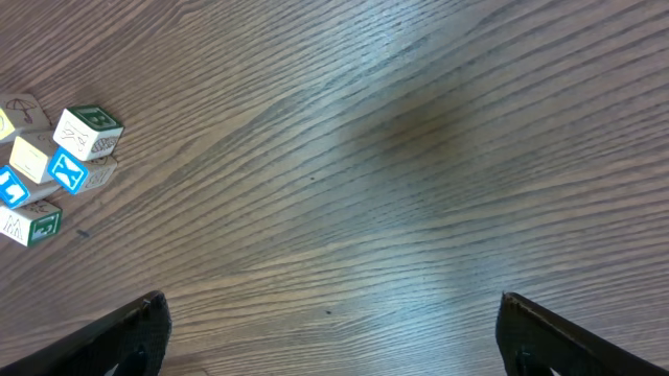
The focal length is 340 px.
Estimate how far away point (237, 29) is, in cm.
23.7
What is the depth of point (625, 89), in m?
0.204
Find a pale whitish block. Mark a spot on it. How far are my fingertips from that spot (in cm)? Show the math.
Where the fingertips would meet: pixel (330, 311), depth ≈ 9.5 cm
Pale whitish block: pixel (33, 150), depth ≈ 26.7 cm
Forward = object depth − fingertip depth = 26.7 − 9.5 = 17.2 cm
Right of the fingertips ≈ -23.7 cm
Down from the fingertips ≈ -6.3 cm
Straight-line distance = √(forward² + right² + down²) = √(17.2² + (-23.7)² + (-6.3)²) = 30.0 cm
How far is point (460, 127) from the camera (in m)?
0.229
